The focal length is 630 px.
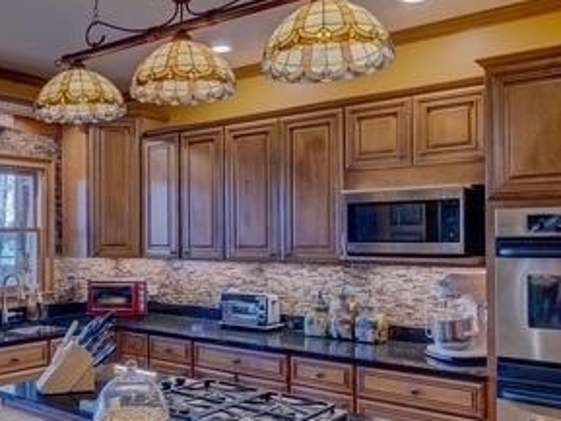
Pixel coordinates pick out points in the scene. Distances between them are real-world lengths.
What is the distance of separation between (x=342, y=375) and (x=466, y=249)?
3.11ft

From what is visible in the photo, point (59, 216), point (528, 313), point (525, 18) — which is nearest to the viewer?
point (528, 313)

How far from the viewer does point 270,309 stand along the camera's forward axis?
4321 mm

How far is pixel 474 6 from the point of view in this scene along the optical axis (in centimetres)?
385

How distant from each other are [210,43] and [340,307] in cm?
191

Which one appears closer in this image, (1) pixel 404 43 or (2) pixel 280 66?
(2) pixel 280 66

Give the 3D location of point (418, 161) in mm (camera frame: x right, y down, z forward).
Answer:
(754, -271, 3876)

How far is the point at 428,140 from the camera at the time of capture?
3.85 metres

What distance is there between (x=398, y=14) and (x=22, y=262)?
10.3ft

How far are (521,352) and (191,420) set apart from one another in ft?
6.06

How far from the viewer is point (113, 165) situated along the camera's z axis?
4.76m

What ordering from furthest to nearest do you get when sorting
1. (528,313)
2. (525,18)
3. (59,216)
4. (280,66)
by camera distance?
(59,216)
(525,18)
(528,313)
(280,66)

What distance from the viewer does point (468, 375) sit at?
3324 mm

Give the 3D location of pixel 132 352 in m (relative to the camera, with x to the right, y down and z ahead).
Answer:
(-1.06, 1.02, 4.38)

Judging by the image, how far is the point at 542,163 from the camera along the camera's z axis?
3278 mm

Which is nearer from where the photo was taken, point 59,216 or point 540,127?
point 540,127

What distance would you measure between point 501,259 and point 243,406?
165 centimetres

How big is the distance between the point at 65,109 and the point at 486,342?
2.53m

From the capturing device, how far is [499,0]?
12.4 feet

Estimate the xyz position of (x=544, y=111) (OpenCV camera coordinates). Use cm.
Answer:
(119, -45, 329)

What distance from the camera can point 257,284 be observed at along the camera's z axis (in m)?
4.65

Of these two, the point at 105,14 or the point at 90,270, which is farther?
the point at 90,270

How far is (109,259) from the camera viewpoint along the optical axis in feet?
16.3
